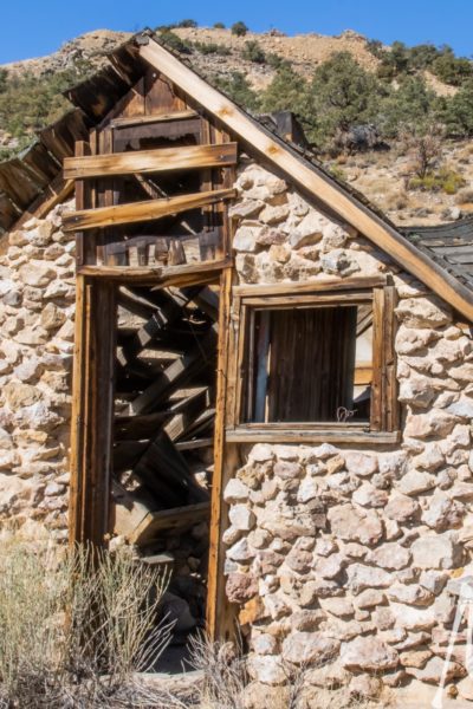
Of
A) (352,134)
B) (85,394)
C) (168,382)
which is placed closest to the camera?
(85,394)

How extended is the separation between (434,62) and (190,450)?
136ft

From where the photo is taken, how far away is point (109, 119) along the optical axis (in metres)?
7.38

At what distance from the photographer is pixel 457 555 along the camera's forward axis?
5.99 m

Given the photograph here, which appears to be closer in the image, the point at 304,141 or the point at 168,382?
the point at 304,141

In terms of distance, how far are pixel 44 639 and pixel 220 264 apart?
10.1ft

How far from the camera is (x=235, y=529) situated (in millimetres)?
6574

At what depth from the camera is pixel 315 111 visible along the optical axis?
35375mm

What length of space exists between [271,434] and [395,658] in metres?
1.81

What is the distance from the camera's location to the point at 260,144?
6457 millimetres

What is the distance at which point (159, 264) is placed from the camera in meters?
7.14

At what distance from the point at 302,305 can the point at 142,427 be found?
349 cm

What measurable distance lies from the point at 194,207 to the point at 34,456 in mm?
2652

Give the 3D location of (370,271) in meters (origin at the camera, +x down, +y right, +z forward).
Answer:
(-0.61, 0.98, 6.30)

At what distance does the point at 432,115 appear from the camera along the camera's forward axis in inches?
1316

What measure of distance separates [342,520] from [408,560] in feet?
1.78

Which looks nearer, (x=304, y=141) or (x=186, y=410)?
(x=304, y=141)

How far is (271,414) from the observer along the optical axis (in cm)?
750

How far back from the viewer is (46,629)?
20.5 feet

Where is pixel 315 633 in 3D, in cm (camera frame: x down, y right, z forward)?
(204, 57, 627)

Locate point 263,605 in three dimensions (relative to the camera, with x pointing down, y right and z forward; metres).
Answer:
(1.89, 0.20, 6.48)

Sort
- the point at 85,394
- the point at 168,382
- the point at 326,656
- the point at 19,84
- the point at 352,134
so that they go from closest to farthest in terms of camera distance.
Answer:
the point at 326,656, the point at 85,394, the point at 168,382, the point at 352,134, the point at 19,84

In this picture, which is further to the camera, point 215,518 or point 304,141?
point 304,141
